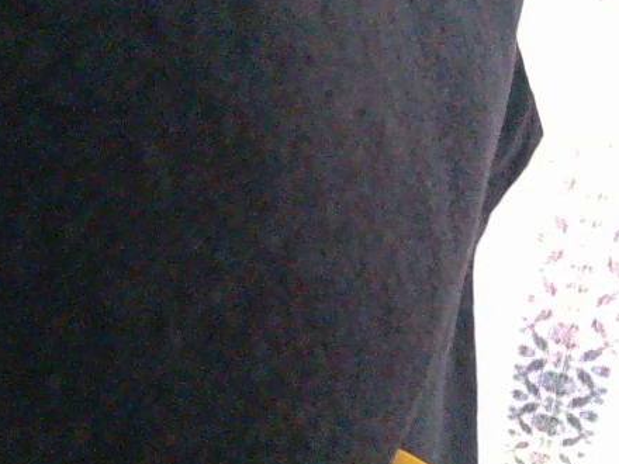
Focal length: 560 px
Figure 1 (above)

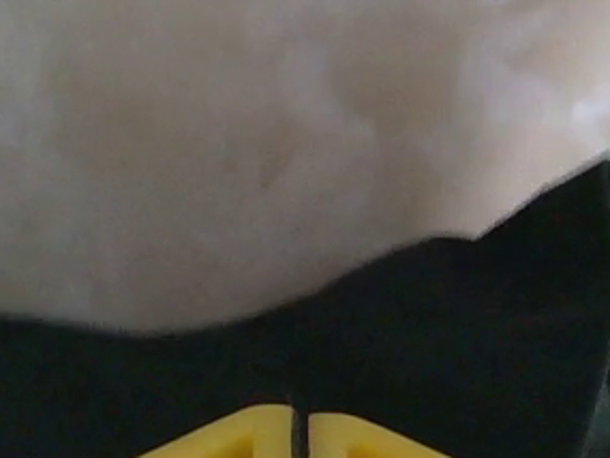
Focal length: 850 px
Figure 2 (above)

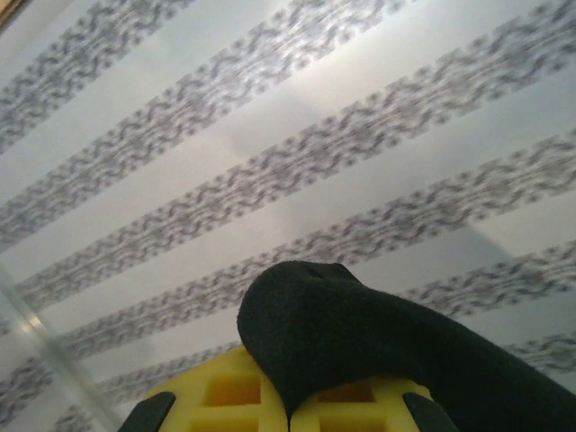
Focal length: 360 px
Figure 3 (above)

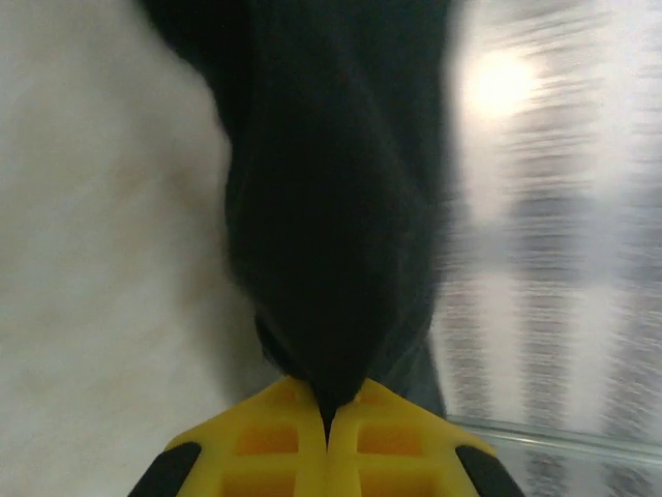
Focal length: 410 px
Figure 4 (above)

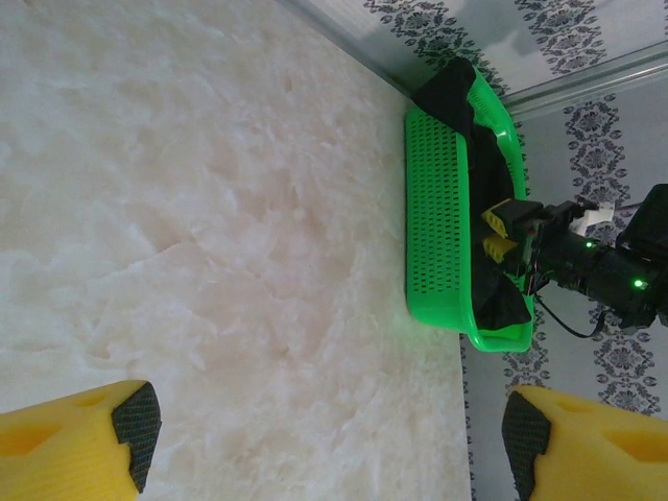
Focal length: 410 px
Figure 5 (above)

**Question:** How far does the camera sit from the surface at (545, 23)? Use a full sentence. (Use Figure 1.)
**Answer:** From where the picture was taken, the surface at (545, 23) is about 32.2 cm away.

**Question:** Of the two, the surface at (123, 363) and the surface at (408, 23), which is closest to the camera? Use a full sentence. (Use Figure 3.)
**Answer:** Measured from the camera, the closer of the surface at (123, 363) and the surface at (408, 23) is the surface at (408, 23).

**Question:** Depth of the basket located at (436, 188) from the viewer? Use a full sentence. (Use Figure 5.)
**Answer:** The depth at the basket located at (436, 188) is 51.0 cm.

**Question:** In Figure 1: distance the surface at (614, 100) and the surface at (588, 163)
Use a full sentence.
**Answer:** The distance from the surface at (614, 100) to the surface at (588, 163) is 4.3 cm.

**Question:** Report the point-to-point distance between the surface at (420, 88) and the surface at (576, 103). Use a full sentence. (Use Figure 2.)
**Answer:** Between the surface at (420, 88) and the surface at (576, 103), the distance is 4.8 cm.

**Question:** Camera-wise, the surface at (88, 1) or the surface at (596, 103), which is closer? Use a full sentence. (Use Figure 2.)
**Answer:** Between the surface at (88, 1) and the surface at (596, 103), the lens is nearest to the surface at (88, 1).

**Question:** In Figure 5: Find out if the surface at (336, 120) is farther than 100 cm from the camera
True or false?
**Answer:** false

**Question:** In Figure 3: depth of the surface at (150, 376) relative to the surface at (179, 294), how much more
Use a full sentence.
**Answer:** Relative to the camera, the surface at (150, 376) is deeper than the surface at (179, 294) by 10.5 cm.

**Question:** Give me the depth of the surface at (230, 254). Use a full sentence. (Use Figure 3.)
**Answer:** The camera is separated from the surface at (230, 254) by 55.9 cm.

